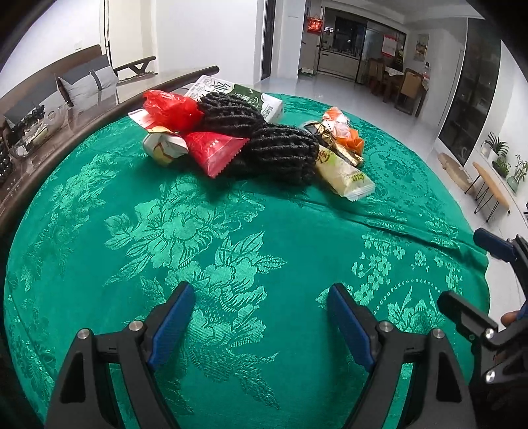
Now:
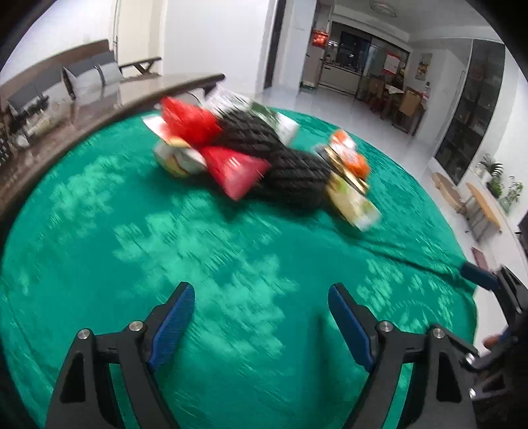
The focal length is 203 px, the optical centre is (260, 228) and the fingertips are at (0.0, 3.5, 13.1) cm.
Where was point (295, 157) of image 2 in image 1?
[278, 132]
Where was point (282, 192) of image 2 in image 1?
[266, 168]
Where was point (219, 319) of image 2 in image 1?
[200, 302]
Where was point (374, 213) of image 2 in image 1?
[368, 185]
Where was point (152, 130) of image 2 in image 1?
[137, 122]
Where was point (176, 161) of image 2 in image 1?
[162, 149]
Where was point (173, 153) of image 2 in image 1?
[158, 142]
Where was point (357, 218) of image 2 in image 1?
[349, 190]
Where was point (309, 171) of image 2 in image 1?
[292, 144]
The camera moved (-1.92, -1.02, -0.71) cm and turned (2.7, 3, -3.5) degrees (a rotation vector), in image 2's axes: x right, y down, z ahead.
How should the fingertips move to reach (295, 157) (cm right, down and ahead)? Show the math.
Match in image 1: (278, 132)
Lens distortion: small
Without the rotation = (278, 132) rotated by (-2.7, -3, 3.5) degrees = (272, 145)
Parallax in x = 272 - 295 = -23 px
Pixels from centre = 272 - 260 = 12 px
Depth = (focal length × move right - pixels from centre × move ahead) / parallax = (203 × (-1.92) - 12 × (-0.71)) / (-23) = (-389.76 - (-8.52)) / (-23) = -381.24 / (-23) = 16.6 cm
Right of the camera ≈ 3.0 cm
Down from the camera ≈ -6.1 cm
From the fingertips = (right, down, depth) - fingertips = (3.0, -6.1, 16.6) - (0.0, 3.5, 13.1) = (3.0, -9.6, 3.5) cm
If I closed now, would that point be between the fingertips? no
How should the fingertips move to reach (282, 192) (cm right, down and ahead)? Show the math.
Match in image 1: (266, 168)
Lens distortion: small
Without the rotation = (266, 168) rotated by (-2.7, -3, 3.5) degrees = (259, 178)
Parallax in x = 259 - 282 = -23 px
Pixels from centre = 259 - 260 = -1 px
Depth = (focal length × move right - pixels from centre × move ahead) / parallax = (203 × (-1.92) - (-1) × (-0.71)) / (-23) = (-389.76 - 0.71) / (-23) = -390.47 / (-23) = 17.0 cm
Right of the camera = (x - centre x) × depth / focal length = (282 - 260) × 17.0 / 203 = 1.8 cm
Down from the camera = (y - centre y) × depth / focal length = (192 - 228) × 17.0 / 203 = -3.0 cm
From the fingertips = (right, down, depth) - fingertips = (1.8, -3.0, 17.0) - (0.0, 3.5, 13.1) = (1.8, -6.5, 3.9) cm
If I closed now, would that point be between the fingertips? no
